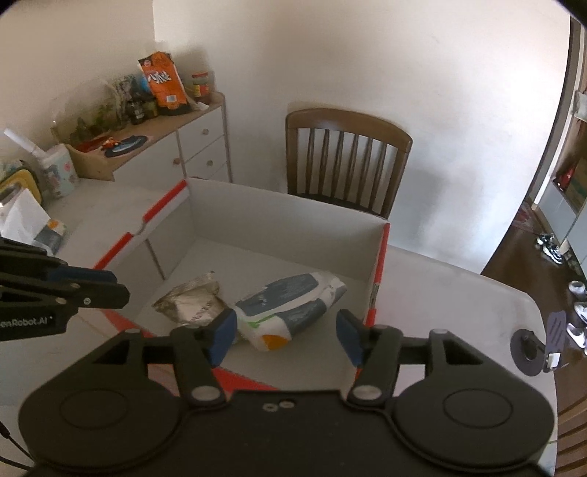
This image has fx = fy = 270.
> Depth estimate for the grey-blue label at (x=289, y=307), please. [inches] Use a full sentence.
Seen from the camera, the grey-blue label at (x=289, y=307) lies at a depth of 11.0 in.
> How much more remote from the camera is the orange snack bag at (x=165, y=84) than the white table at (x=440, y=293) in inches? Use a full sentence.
The orange snack bag at (x=165, y=84) is more remote from the camera than the white table at (x=440, y=293) by 16.3 in.
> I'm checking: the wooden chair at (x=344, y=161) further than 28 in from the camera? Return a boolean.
true
